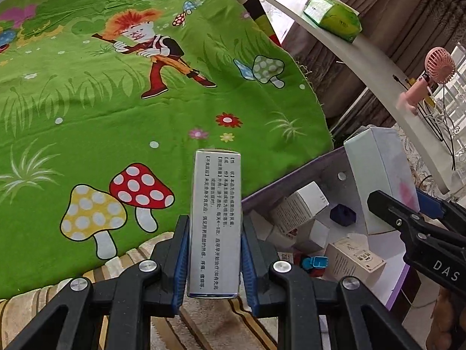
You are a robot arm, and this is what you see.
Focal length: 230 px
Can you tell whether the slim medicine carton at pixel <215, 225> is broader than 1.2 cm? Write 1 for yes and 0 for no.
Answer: 1
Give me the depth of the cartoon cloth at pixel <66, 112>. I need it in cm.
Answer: Approx. 24.1 cm.
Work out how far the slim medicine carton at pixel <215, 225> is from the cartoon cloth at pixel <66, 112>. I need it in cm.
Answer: Approx. 24.4 cm.
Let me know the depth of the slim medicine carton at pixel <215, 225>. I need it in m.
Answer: Approx. 0.104 m.
